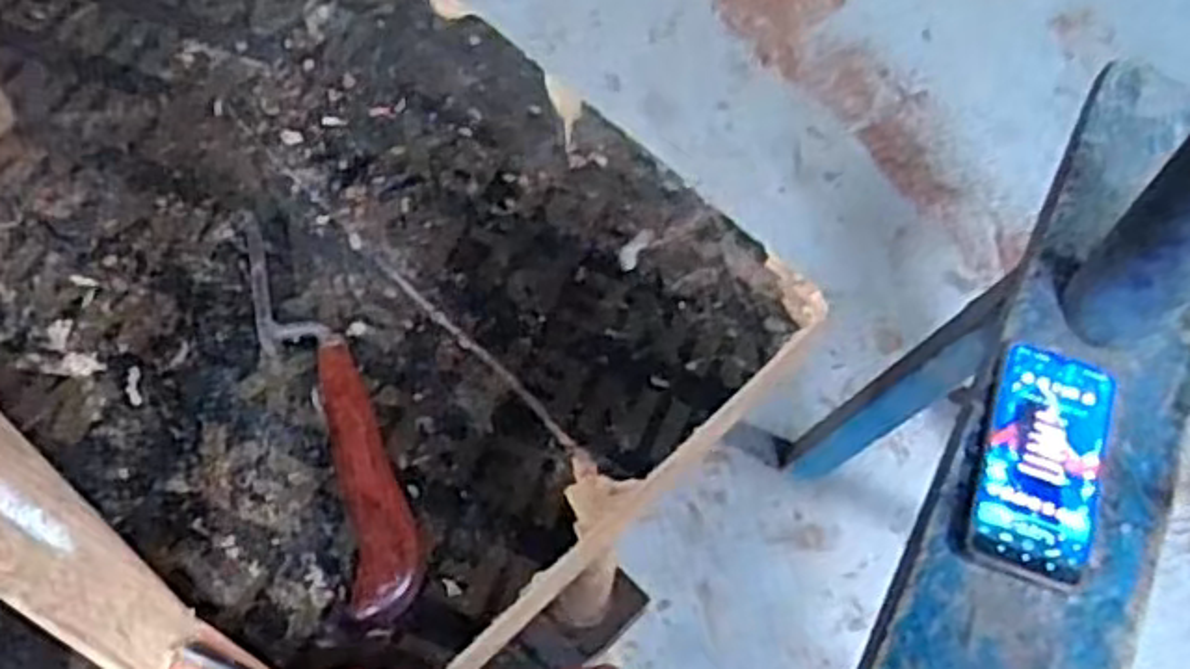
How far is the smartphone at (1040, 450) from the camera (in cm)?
74.3
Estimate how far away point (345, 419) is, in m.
0.46
